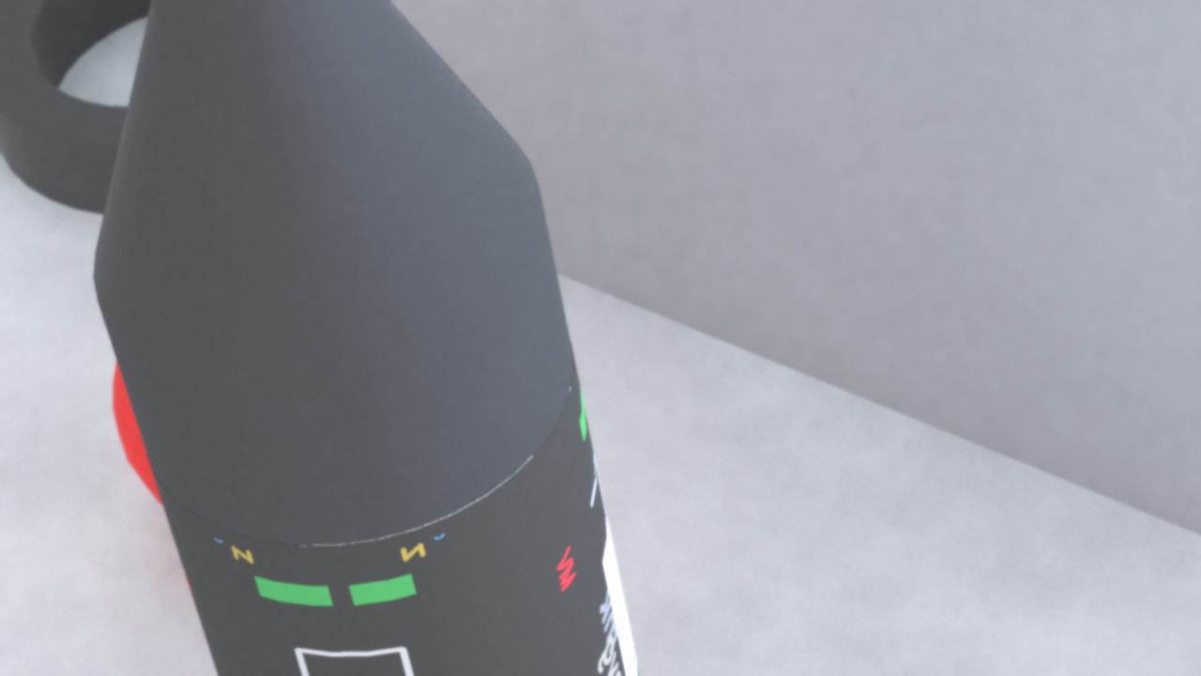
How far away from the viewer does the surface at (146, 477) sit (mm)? 770
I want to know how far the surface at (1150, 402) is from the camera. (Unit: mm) 735
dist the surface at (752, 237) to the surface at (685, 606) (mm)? 89
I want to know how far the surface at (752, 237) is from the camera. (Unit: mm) 788
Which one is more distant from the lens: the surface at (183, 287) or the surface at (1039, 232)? surface at (1039, 232)
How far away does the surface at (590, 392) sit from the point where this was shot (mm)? 814
